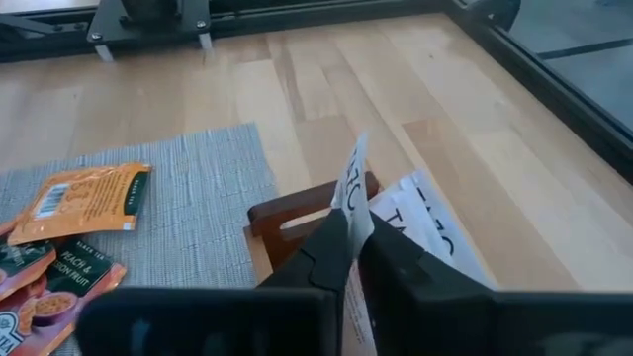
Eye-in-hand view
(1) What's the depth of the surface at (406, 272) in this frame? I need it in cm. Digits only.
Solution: 6.4
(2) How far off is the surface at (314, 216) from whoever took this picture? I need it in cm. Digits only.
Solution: 17.3
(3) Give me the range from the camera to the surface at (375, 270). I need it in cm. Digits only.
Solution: 8.2
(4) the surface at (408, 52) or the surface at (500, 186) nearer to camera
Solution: surface at (500, 186)
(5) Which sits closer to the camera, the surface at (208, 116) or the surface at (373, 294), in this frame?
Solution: surface at (373, 294)
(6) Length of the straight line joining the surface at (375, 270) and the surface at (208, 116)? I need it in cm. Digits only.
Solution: 25.0
